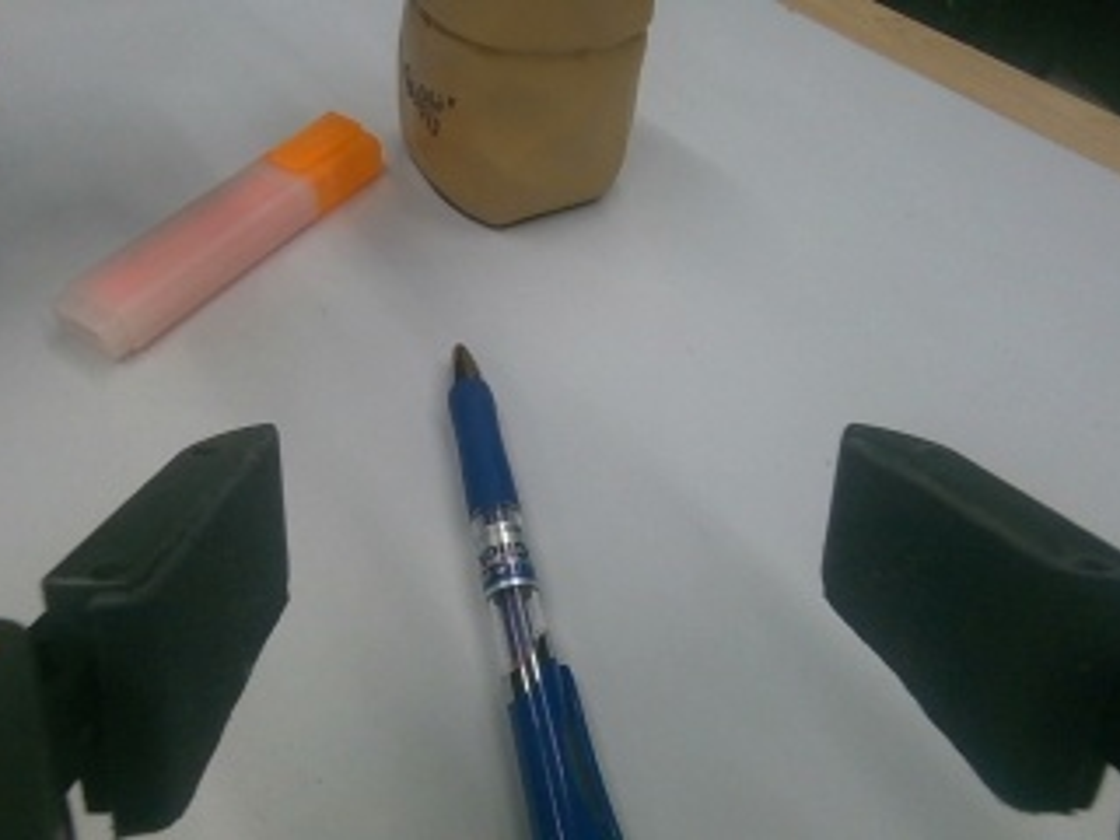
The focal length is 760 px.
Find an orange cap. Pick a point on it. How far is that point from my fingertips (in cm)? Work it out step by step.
Where the fingertips would meet: pixel (536, 464), depth ≈ 11.2 cm
Orange cap: pixel (330, 155), depth ≈ 24.7 cm
Ahead = object depth - fingertip depth = 24.7 - 11.2 = 13.5 cm
Right of the fingertips ≈ -5.6 cm
Down from the fingertips ≈ -9.2 cm
Total distance = √(ahead² + right² + down²) = √(13.5² + (-5.6)² + (-9.2)²) = 17.3 cm
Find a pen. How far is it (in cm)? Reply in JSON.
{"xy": [516, 600], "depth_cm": 15.8}
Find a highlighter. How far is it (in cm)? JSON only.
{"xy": [127, 302], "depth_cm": 20.3}
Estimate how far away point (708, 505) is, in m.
0.186
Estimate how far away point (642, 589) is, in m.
0.171
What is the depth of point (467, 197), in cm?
24.5
